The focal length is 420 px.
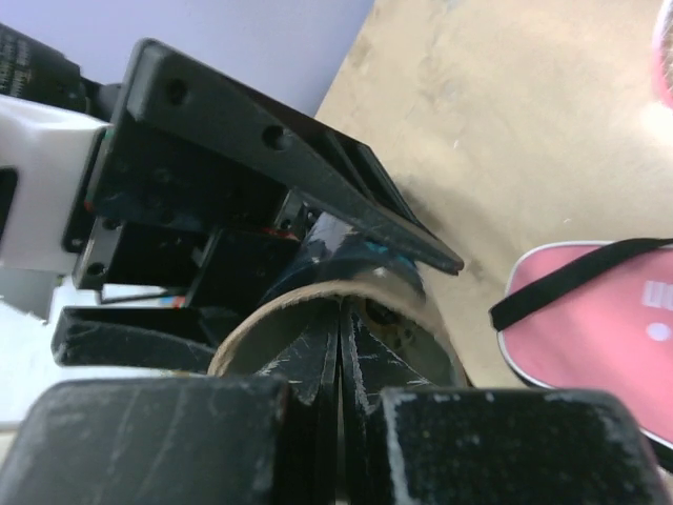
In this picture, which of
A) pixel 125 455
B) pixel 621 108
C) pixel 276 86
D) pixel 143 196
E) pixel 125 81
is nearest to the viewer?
pixel 125 455

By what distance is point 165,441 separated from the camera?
0.03 meters

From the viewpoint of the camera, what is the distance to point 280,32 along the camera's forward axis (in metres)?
0.59

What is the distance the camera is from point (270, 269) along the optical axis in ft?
0.66

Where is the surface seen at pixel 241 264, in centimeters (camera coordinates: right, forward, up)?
(-4.7, 18.9, -0.3)

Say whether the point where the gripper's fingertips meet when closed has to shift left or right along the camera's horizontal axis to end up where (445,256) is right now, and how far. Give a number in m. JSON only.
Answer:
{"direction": "right", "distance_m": 0.038}

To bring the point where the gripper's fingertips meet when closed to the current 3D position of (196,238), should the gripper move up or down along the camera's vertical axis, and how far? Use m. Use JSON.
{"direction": "up", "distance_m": 0.027}

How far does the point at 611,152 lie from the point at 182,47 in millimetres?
533

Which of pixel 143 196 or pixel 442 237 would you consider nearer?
pixel 143 196

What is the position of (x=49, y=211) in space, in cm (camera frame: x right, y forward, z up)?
(-10.3, 14.3, 1.6)

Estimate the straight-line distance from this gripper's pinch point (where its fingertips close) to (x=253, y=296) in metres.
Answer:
0.07

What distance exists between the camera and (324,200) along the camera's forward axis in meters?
0.14

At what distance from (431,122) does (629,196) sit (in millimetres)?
223

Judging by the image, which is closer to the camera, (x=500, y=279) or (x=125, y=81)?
(x=125, y=81)

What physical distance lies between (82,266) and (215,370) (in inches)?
3.03

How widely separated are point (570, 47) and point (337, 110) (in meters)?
0.34

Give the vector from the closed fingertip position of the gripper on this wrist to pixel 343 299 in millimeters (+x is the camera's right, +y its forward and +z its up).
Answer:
(1, -11, 4)

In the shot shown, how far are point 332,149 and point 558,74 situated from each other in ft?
0.91

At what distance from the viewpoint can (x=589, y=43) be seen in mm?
328

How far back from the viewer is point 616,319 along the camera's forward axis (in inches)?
9.79

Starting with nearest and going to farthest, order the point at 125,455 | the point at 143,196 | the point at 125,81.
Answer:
1. the point at 125,455
2. the point at 125,81
3. the point at 143,196

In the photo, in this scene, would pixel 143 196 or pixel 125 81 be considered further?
pixel 143 196

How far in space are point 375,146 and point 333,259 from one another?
1.376ft

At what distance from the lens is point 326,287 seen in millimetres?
112

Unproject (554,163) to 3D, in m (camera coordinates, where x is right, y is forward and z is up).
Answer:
(0.172, 0.337, 0.078)

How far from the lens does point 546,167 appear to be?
34.3 centimetres

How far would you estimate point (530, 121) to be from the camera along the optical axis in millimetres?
359
